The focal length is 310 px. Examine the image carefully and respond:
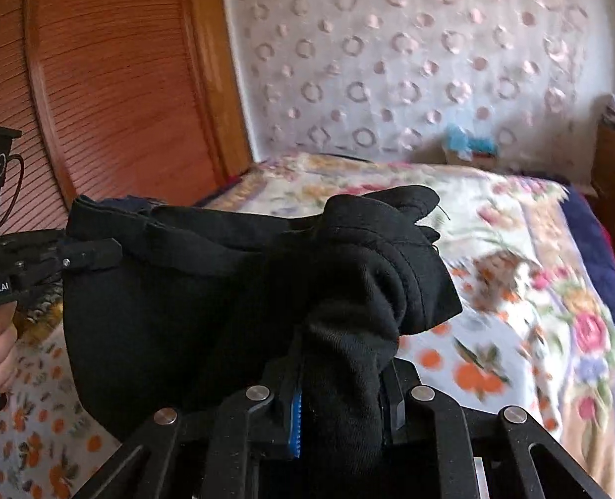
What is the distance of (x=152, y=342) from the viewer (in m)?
0.179

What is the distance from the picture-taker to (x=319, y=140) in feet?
7.006

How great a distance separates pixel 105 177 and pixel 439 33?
1860 mm

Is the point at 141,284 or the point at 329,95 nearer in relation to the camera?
the point at 141,284

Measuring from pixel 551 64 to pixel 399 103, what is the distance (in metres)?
1.048

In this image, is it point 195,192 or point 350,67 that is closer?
point 195,192

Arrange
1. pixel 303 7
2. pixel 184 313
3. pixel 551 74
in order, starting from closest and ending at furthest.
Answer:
pixel 184 313 < pixel 551 74 < pixel 303 7

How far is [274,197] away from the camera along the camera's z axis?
1.051 metres

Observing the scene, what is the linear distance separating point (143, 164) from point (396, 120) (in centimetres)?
152.5

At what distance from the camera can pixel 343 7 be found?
60.31 inches

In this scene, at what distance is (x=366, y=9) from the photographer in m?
1.490

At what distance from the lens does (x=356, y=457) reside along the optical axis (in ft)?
0.223

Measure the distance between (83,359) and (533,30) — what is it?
7.236ft

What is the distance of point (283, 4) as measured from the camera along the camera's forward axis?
1.638m

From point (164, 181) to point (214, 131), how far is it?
0.362m

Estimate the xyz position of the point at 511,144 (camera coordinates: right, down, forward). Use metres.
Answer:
(1.256, -0.676, 1.574)

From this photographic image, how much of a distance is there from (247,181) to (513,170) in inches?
64.05

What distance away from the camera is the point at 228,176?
1.505 meters

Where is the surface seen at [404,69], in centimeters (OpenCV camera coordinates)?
(57.5, -112.3, 163.4)

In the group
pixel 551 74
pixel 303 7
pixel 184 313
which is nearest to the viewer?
pixel 184 313

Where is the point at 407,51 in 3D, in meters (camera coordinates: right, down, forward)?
(0.577, -1.221, 1.557)

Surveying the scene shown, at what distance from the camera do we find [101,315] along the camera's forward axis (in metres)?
0.174

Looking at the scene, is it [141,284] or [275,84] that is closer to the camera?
[141,284]
